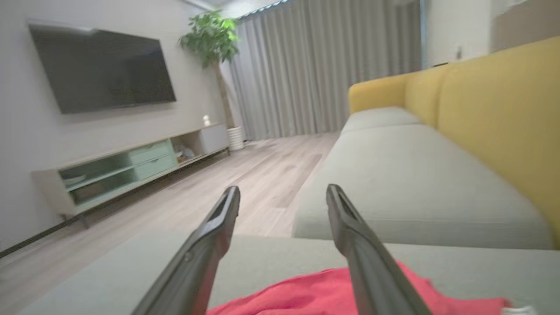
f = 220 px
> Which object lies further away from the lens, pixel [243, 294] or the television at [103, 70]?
The television at [103, 70]
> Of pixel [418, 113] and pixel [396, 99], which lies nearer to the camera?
Pixel [418, 113]
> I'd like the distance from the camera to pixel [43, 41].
1.51 m
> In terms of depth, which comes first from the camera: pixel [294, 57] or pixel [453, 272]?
Pixel [453, 272]
